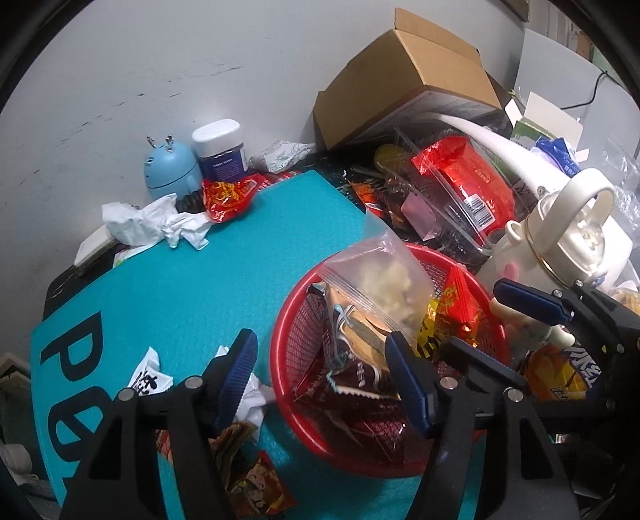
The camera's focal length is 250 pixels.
(1) which one is more distant the spot at x=227, y=337 or the spot at x=480, y=299
1) the spot at x=227, y=337 2) the spot at x=480, y=299
Solution: 1) the spot at x=227, y=337
(2) Estimate how far from the lens the spot at x=475, y=95 is.
1) 219 millimeters 2) 1973 millimeters 3) 456 millimeters 4) 948 millimeters
Solution: 1) 219 millimeters
(3) What depth would a depth sensor at the camera report for the spot at x=373, y=105?
1) 115 millimeters 2) 251 millimeters
Solution: 2) 251 millimeters
(4) the depth at the spot at x=507, y=311?
1) 85 millimeters 2) 144 millimeters
Solution: 2) 144 millimeters
